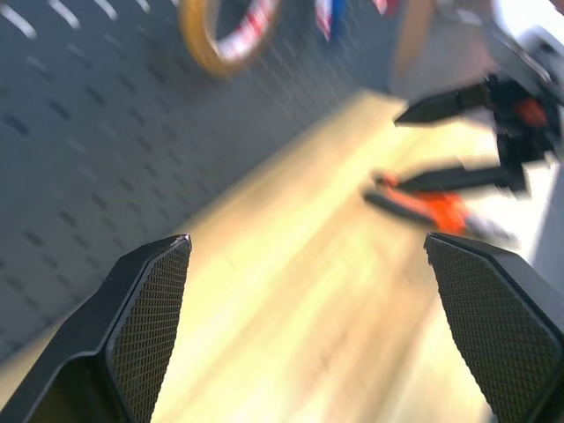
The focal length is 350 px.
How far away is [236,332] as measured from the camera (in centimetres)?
27.5

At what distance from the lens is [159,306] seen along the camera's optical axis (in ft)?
0.25

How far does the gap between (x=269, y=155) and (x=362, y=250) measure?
171 millimetres

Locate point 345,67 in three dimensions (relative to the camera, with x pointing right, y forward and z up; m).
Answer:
(0.096, 0.516, 0.219)

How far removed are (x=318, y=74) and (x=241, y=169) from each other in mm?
178

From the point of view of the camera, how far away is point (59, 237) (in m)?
0.25

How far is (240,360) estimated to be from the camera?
0.26 meters

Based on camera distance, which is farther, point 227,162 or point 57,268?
point 227,162

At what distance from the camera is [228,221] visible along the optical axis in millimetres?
354

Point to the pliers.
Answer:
(435, 204)

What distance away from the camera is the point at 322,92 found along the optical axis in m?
0.49

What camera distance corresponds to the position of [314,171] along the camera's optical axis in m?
0.42

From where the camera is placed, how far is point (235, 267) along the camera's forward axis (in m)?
0.32

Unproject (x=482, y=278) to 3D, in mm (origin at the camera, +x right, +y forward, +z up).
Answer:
(45, 77, -15)

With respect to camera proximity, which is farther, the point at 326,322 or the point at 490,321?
the point at 326,322

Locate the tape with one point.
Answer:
[222,36]

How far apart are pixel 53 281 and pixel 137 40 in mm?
188

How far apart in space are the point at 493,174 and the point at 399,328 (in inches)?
5.45

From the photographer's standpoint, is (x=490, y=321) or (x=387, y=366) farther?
(x=387, y=366)
